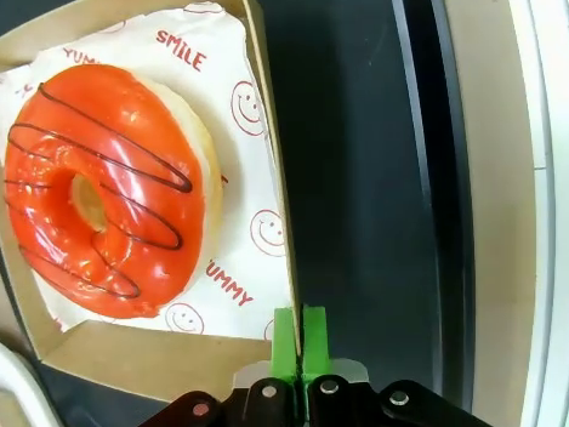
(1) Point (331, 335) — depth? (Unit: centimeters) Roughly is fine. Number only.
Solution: 20
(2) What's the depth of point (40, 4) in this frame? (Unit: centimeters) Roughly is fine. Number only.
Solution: 20
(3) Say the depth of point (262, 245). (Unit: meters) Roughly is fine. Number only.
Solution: 0.15
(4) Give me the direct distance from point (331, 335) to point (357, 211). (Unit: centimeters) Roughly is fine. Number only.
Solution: 6
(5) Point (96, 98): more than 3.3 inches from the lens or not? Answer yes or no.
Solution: Yes
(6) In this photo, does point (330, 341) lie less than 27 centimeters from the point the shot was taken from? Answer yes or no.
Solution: Yes
